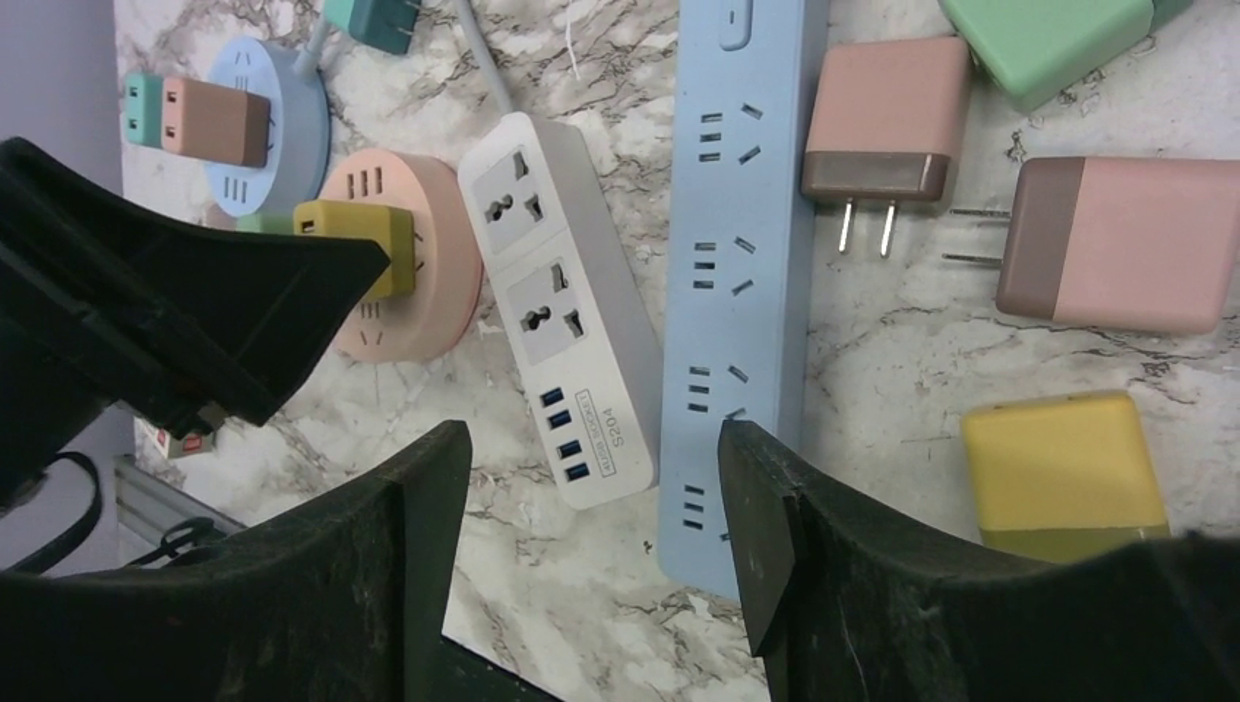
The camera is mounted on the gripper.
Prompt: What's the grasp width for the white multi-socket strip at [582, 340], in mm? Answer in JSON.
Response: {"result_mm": 56}

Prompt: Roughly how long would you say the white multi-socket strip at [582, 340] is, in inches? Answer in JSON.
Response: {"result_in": 6.2}

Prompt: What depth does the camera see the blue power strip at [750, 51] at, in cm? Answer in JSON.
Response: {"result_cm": 19.8}

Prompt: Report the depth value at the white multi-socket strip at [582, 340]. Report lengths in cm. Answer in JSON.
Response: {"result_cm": 24.2}

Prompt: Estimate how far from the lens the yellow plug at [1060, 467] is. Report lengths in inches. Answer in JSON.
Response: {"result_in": 6.3}

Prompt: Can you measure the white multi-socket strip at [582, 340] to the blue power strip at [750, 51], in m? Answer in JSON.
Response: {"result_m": 0.114}

